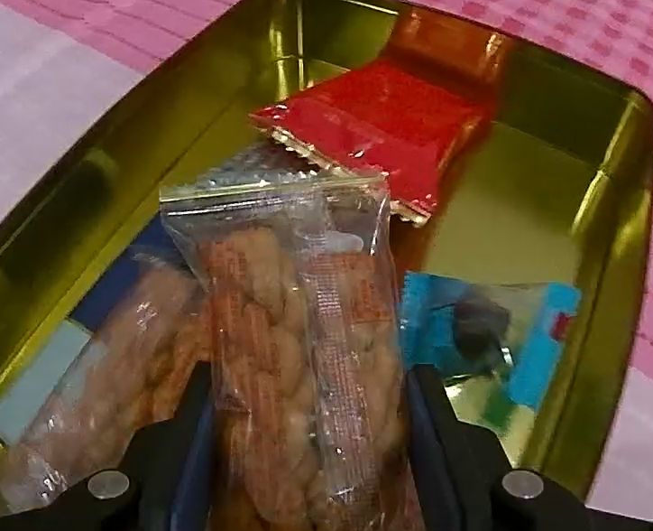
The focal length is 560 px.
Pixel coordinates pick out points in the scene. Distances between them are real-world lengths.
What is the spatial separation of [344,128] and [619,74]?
0.635ft

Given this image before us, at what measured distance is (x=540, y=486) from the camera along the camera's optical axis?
0.076 m

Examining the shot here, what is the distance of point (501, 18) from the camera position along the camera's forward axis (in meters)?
0.284

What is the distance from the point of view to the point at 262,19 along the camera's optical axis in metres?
0.225

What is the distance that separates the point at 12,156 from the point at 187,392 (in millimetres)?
189

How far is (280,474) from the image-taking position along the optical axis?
99 millimetres

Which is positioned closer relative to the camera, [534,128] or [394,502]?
[394,502]

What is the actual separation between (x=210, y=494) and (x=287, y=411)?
0.022m

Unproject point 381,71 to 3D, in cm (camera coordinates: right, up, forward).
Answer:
(2.4, 8.1, 22.2)

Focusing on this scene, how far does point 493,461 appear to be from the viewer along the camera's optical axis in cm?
8.5

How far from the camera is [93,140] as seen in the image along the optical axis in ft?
0.553

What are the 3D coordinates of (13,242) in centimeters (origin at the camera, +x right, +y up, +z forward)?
(-9.5, 0.6, 15.1)

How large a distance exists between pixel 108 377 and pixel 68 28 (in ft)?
0.838

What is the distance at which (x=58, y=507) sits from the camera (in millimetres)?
71

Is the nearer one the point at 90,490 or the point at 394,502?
the point at 90,490

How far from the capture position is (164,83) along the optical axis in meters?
0.188

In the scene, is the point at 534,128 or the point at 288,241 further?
the point at 534,128

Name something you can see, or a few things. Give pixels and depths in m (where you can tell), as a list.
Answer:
- red packet (381, 125): 0.173 m
- gold tin tray (623, 201)
- blue packet (498, 338): 0.155 m
- similar fried-snack packet (127, 345): 0.127 m
